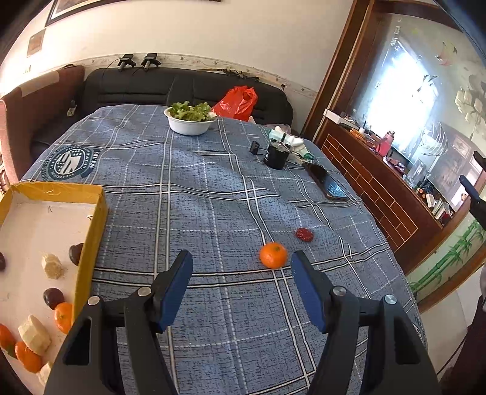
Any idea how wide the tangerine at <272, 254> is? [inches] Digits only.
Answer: 1.5
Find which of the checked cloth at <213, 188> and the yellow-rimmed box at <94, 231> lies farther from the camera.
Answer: checked cloth
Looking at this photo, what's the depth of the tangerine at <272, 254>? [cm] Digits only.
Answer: 23.6
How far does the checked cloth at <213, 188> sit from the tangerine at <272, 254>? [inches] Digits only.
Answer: 6.6
